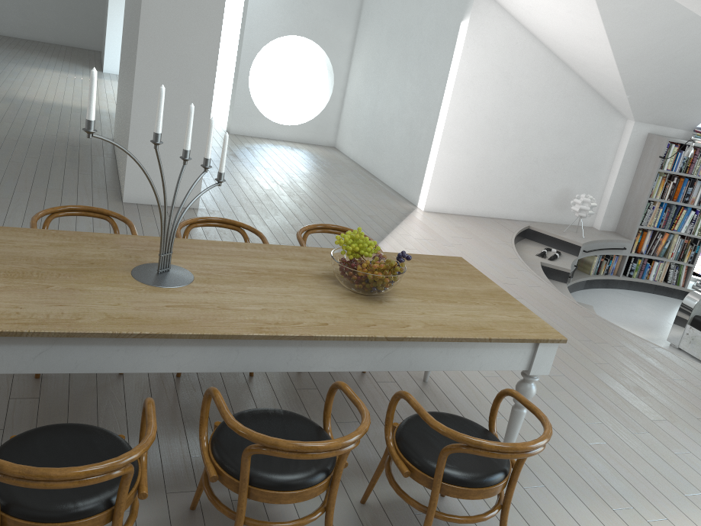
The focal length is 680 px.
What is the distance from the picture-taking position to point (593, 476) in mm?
3580

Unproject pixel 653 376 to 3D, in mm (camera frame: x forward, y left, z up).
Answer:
(4933, -2184, -819)

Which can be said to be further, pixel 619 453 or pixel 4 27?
pixel 4 27

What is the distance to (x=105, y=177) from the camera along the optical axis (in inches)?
272

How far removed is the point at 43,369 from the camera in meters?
2.38

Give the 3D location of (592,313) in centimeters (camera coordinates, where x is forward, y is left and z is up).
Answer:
(598, -212, -44)

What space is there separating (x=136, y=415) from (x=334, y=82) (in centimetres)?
824

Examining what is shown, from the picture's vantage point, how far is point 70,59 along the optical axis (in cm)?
1501

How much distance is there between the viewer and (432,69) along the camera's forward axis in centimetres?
817

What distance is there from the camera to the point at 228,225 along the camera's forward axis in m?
4.04

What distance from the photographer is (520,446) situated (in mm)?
2345

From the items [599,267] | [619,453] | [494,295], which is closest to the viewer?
[494,295]

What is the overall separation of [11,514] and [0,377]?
158cm

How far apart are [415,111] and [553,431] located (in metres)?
5.44

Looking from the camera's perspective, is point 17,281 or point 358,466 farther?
point 358,466

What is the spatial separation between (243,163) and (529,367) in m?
6.19

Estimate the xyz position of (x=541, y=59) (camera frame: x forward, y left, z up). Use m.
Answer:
(7.95, -2.25, 2.40)

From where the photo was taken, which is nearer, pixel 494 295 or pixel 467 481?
pixel 467 481

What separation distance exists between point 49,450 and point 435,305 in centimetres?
176

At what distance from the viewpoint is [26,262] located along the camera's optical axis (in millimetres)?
2761

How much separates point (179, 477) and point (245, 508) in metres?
0.75

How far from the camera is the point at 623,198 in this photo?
29.6ft

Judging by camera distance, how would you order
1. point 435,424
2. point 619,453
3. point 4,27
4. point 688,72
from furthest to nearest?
point 4,27, point 688,72, point 619,453, point 435,424
